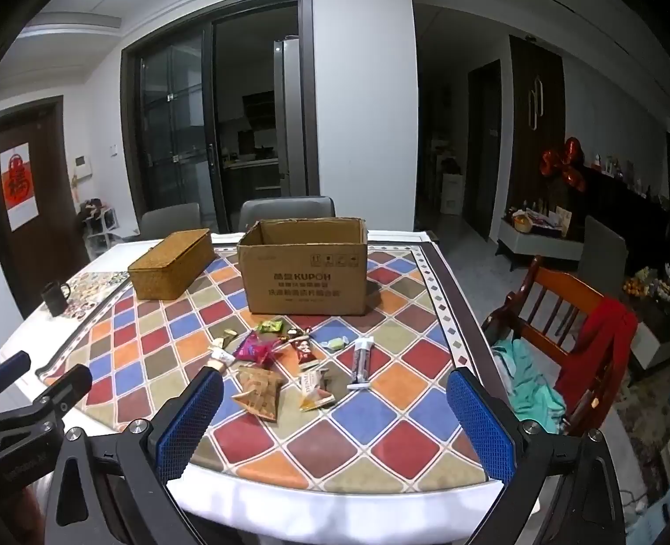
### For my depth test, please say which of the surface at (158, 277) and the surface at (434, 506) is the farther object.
It would be the surface at (158, 277).

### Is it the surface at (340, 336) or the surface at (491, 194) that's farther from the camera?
The surface at (491, 194) is further away.

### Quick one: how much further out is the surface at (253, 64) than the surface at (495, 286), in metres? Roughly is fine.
Depth difference is 0.9 metres.

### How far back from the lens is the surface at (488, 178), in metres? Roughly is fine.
Looks like 2.6 metres.

